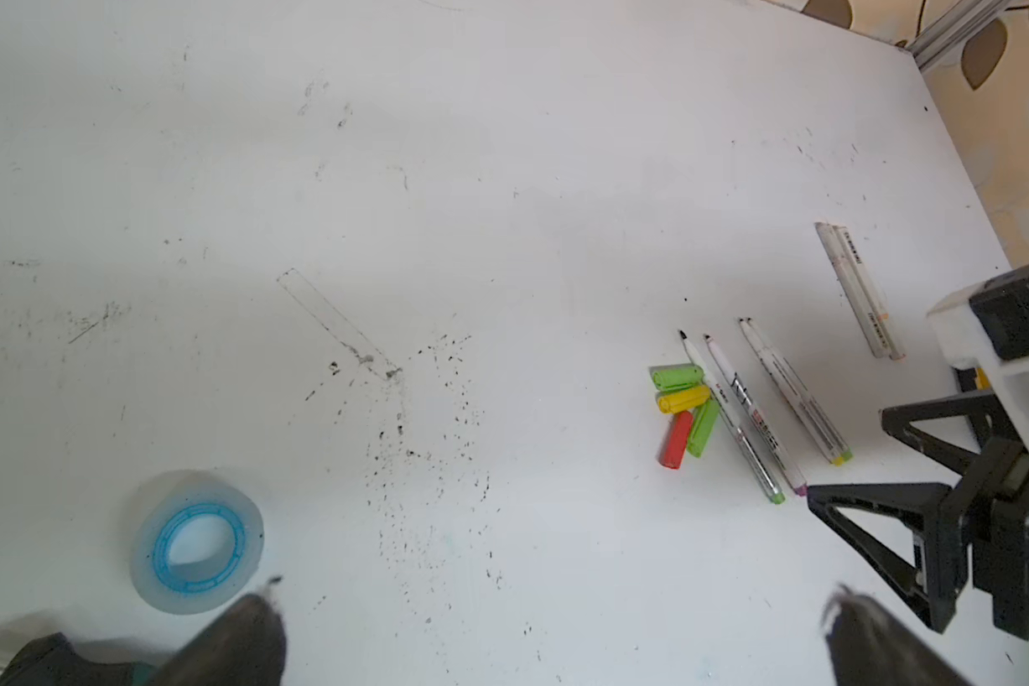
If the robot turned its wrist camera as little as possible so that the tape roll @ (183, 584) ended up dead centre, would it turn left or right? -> Left
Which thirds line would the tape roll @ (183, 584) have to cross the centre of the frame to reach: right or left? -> Right
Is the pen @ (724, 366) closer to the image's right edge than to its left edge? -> Yes
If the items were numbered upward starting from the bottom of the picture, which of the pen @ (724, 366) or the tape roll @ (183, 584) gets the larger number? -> The pen
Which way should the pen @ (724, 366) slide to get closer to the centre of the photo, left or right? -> Left
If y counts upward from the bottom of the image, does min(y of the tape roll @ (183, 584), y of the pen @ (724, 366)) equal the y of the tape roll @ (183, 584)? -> Yes
